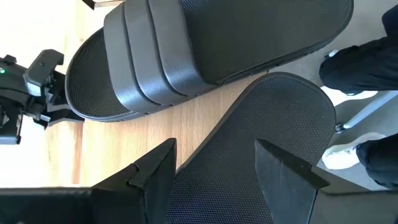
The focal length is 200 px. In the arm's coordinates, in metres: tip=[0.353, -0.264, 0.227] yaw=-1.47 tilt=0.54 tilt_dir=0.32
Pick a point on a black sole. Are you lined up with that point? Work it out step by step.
Black sole: at (239, 133)
Where the gripper would land: (222, 149)
Gap right in the image ~ 0.015 m
Gap up in the image ~ 0.014 m
Image right, in the arm's axes = (cos(yaw), sin(yaw)) = (cos(-1.47), sin(-1.47)) = (0.101, -0.995)
Image up, in the arm's axes = (-sin(yaw), cos(yaw)) = (0.995, 0.101)
Move = gap right * image right + gap up * image up = 0.015 * (0.101, -0.995) + 0.014 * (0.995, 0.101) = (0.015, -0.014) m
New position = tip + move = (0.353, -0.264) + (0.015, -0.014) = (0.368, -0.278) m
Distance to move = sqrt(0.015**2 + (-0.014)**2) = 0.021 m
Lined up (within 0.02 m)? 0.021 >= 0.02, so no
